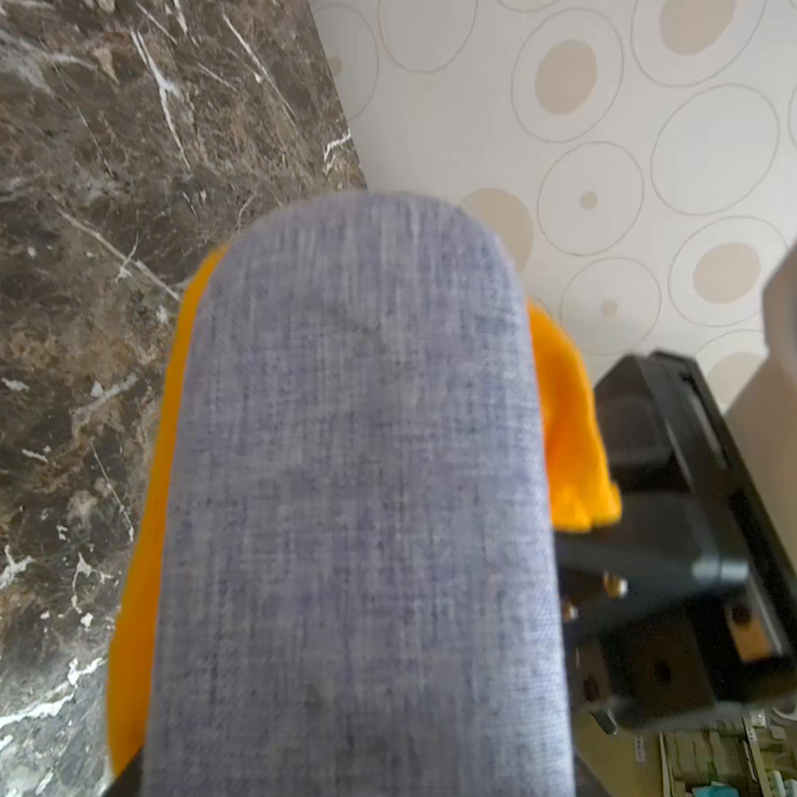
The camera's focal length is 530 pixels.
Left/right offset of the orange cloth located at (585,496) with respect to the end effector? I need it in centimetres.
5.6 cm right
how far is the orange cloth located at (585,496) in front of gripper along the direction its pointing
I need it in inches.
1.9 in
